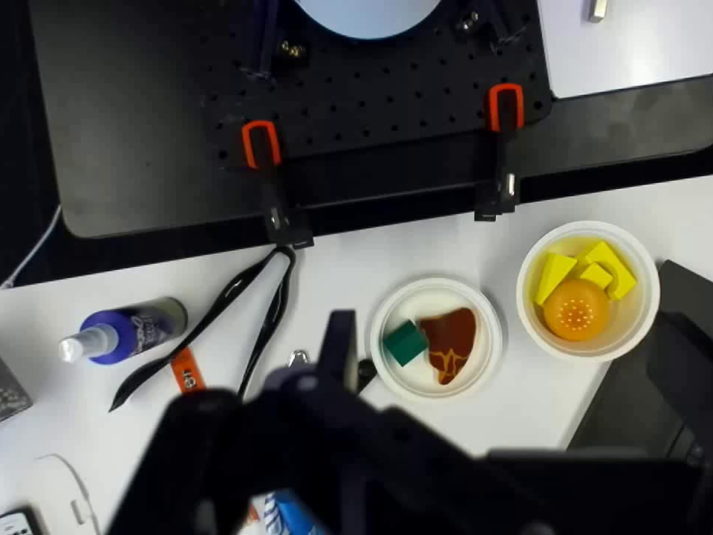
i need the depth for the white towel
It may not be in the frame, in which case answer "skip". skip
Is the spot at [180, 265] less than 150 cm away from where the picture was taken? Yes.
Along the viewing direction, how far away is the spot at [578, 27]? Roughly 55.0 cm.
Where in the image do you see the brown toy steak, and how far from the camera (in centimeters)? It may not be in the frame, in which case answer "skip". [451, 342], 62.8 cm
